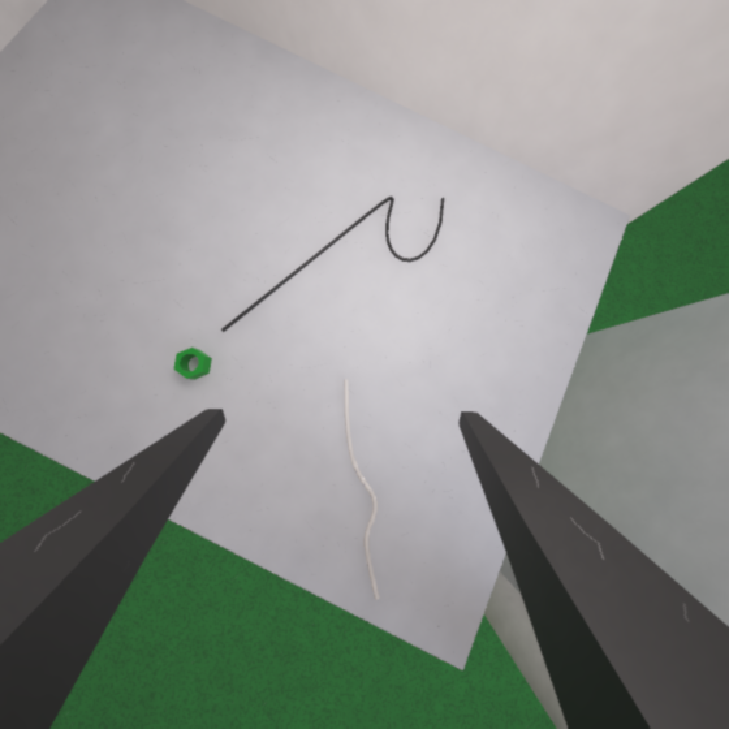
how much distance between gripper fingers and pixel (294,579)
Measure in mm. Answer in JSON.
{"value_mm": 373}
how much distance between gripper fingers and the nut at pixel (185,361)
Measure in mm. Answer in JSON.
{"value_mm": 367}
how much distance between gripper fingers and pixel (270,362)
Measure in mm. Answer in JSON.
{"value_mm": 316}
